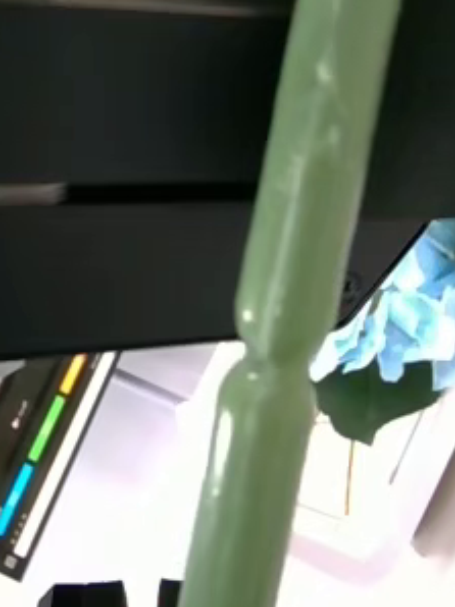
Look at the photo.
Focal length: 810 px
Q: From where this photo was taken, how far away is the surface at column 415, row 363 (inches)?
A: Approximately 19.8 inches.
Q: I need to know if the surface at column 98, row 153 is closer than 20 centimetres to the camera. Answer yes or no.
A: Yes.
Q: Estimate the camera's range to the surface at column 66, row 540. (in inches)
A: It's 95.5 inches away.
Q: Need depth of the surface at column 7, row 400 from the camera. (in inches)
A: It's about 73.0 inches away.
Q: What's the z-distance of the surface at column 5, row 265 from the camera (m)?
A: I'd say 0.089 metres.
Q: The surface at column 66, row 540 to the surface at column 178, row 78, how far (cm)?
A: Close to 249.2 centimetres.
